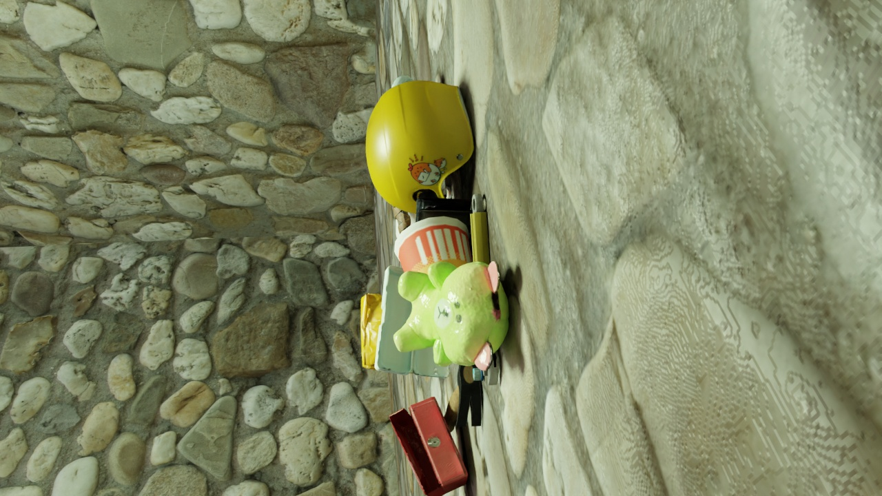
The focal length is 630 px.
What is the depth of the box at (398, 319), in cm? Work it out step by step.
Edge pixels: (399, 267), (399, 374)
Physical size across the view ≈ 19.4 cm
Size in the image = 374 − 267 = 107 px
Depth = focal length × physical size / size in the image = 630 × 19.4 / 107 = 114.2 cm
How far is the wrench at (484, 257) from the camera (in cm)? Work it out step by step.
Edge pixels: (484, 195), (487, 380)
Physical size across the view ≈ 26.5 cm
Size in the image = √((487 − 484)² + (380 − 195)²) = 185 px
Depth = focal length × physical size / size in the image = 630 × 26.5 / 185 = 90.2 cm
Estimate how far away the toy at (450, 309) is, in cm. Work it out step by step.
Edge pixels: (395, 332), (507, 331)
Physical size across the view ≈ 15.0 cm
Size in the image = √((507 − 395)² + (332 − 331)²) = 112 px
Depth = focal length × physical size / size in the image = 630 × 15.0 / 112 = 84.4 cm
